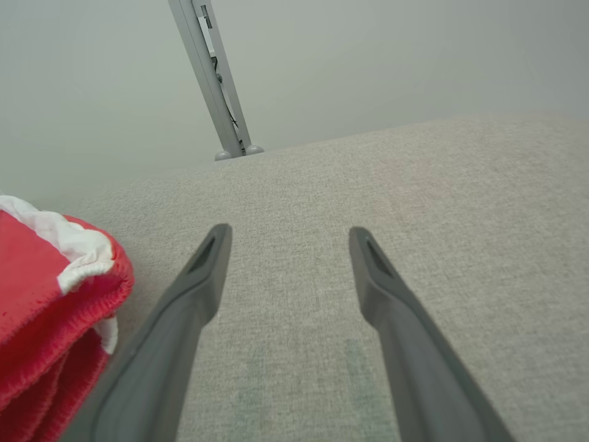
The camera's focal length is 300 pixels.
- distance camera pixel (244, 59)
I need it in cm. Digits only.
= 53.1
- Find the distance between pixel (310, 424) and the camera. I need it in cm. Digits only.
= 12.5
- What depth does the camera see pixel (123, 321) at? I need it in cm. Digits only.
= 18.1
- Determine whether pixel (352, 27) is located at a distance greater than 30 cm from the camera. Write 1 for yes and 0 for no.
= 1
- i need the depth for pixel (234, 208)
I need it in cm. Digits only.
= 25.5
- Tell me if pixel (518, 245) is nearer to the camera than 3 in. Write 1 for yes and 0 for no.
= 0
